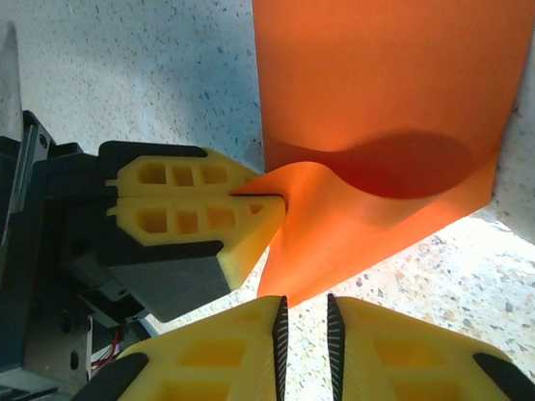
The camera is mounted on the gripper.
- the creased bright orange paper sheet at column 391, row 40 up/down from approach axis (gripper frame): Up 5.9 centimeters.
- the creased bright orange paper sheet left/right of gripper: Right.
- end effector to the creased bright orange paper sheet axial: 4.8 centimeters.
